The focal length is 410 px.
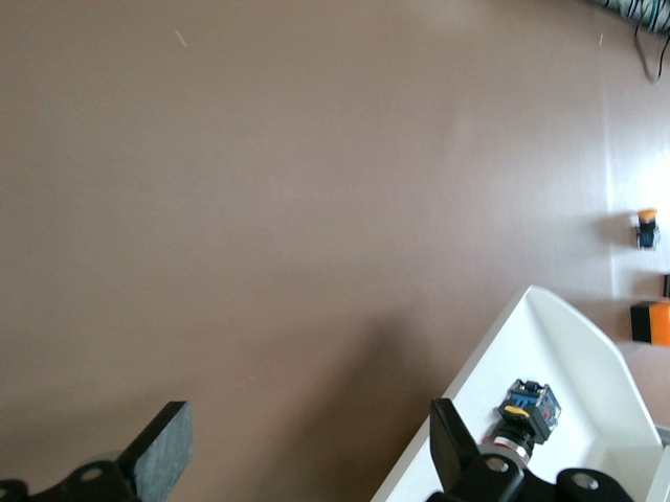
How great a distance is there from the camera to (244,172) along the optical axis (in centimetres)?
36.9

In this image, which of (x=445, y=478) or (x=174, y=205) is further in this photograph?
(x=174, y=205)

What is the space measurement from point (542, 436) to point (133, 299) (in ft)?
1.13

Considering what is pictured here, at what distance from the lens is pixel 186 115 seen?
0.34 metres

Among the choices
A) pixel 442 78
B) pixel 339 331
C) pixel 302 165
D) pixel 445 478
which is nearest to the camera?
pixel 445 478

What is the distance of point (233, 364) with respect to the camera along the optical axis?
365 mm

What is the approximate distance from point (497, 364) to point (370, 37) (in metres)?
0.36

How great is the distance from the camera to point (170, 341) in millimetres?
335

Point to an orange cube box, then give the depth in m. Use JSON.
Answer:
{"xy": [651, 321], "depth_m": 0.779}

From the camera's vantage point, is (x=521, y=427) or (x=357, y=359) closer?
(x=521, y=427)

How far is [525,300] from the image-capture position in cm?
35.5

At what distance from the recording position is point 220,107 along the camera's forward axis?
0.36 metres

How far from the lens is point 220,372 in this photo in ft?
1.18

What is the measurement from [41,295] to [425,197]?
1.290ft

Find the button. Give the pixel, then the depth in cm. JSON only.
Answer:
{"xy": [529, 409], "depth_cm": 31.9}

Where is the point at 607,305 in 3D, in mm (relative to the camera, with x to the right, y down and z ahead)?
(511, 96, 763)

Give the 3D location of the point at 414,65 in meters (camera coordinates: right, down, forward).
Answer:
(0.091, -0.228, 0.483)

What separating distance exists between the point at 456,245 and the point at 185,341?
34.9cm

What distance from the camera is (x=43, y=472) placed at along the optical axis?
0.947 feet
